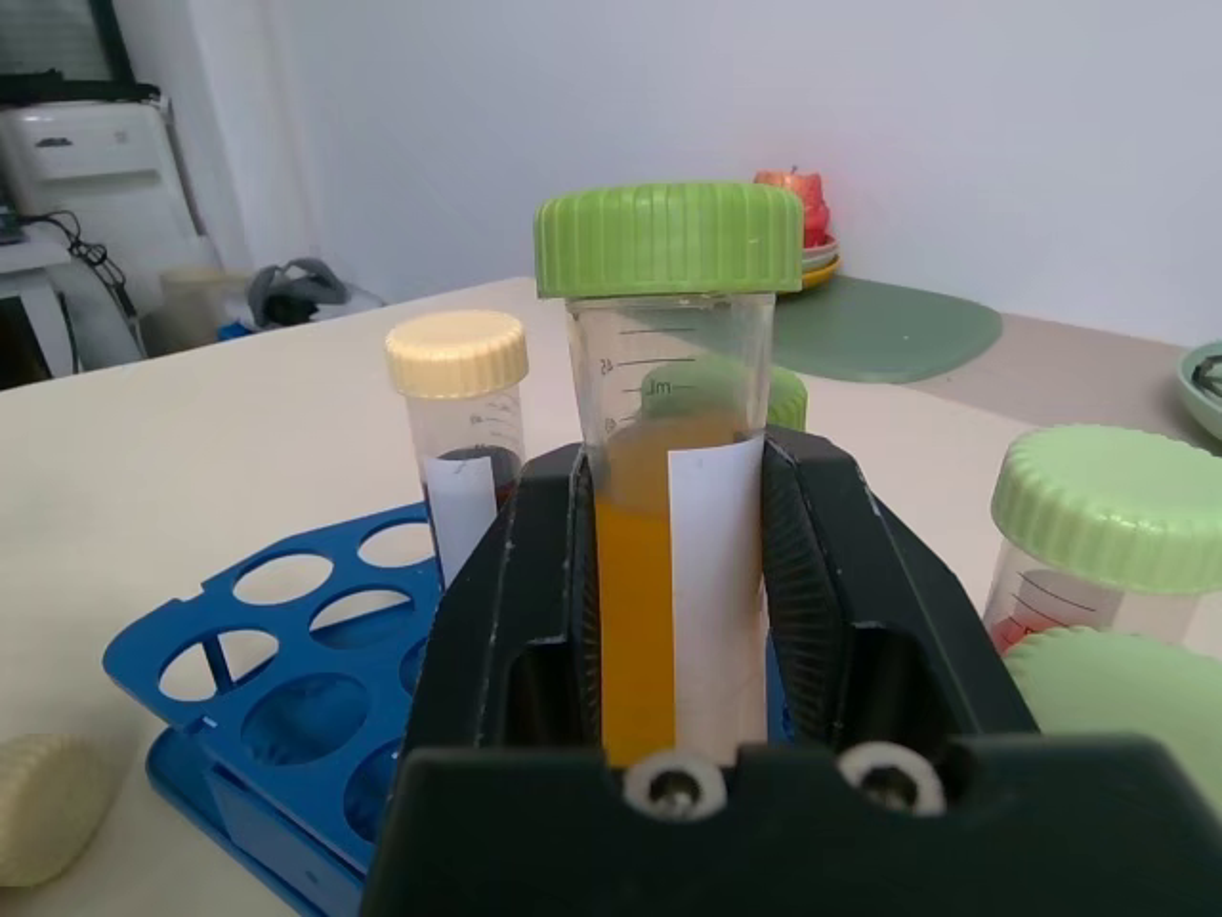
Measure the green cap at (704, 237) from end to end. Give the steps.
True size ≈ 3.0 cm
Edge pixels: (535, 243), (800, 235)
Size in pixels = √((800 - 535)² + (243 - 235)²) = 265 px
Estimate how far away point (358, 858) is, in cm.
12.9
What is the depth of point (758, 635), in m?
0.10
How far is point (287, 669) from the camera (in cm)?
17.3
